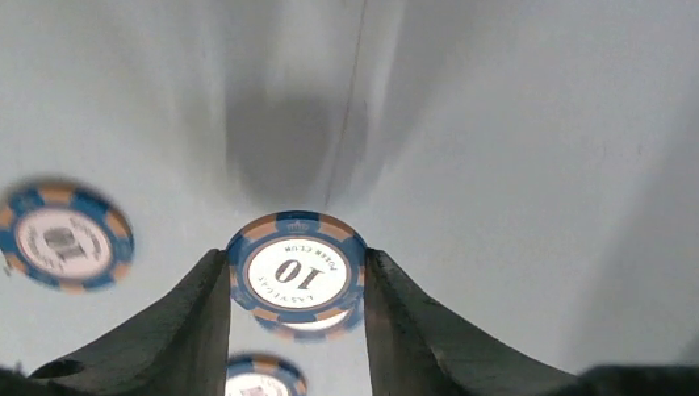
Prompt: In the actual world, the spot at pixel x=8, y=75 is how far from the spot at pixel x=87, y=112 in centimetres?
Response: 2.0 cm

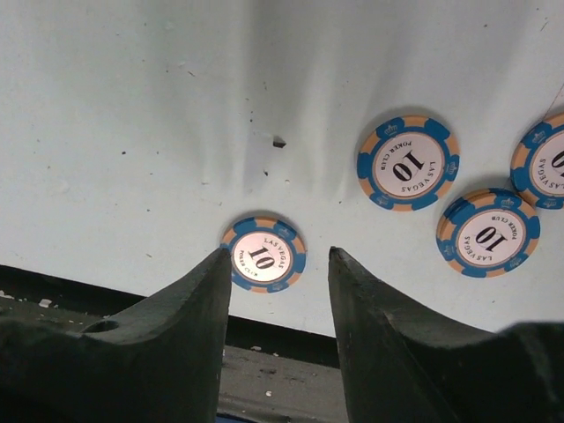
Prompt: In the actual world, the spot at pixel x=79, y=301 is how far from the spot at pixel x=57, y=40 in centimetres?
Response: 12.6 cm

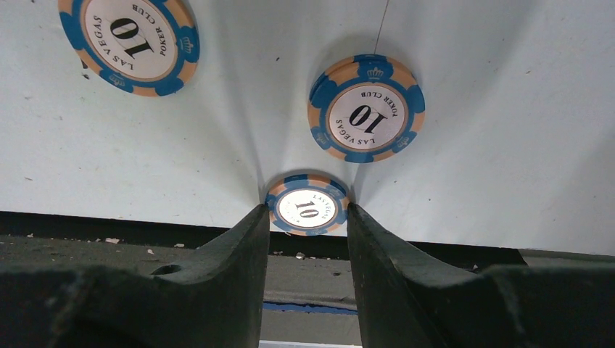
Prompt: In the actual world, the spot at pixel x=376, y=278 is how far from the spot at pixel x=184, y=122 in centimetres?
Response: 8.9 cm

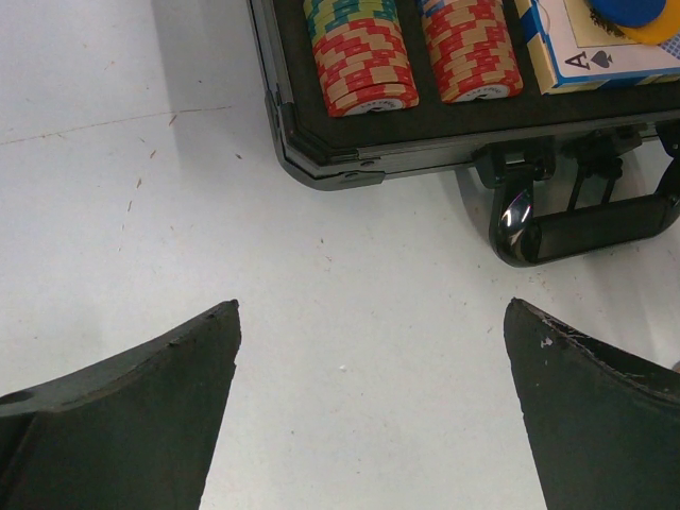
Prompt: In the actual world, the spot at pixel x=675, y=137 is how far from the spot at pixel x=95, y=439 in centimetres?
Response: 28.9 cm

